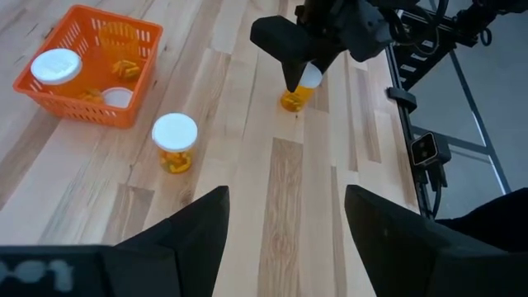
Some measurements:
Q: Imagine someone sliding the pill bottle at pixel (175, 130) over to the basket at pixel (74, 35). Right or left, in the image?
A. left
B. right
A: A
Q: With an aperture of 20 millimeters, is the gripper too narrow for the pill bottle?
A. Yes
B. No
A: A
Q: The round white cap at pixel (312, 75) needs to end up where the basket at pixel (74, 35) is; how far left/right, up/down and forward/back should it go by the camera's axes?
A. right by 311 millimeters / down by 41 millimeters / back by 38 millimeters
B. right by 311 millimeters / up by 41 millimeters / back by 38 millimeters
C. left by 311 millimeters / down by 41 millimeters / back by 38 millimeters
D. left by 311 millimeters / up by 41 millimeters / back by 38 millimeters
A: D
Q: To reach the pill bottle in this image, which way should the round white cap at pixel (312, 75) go vertically?
A. down
B. up
A: A
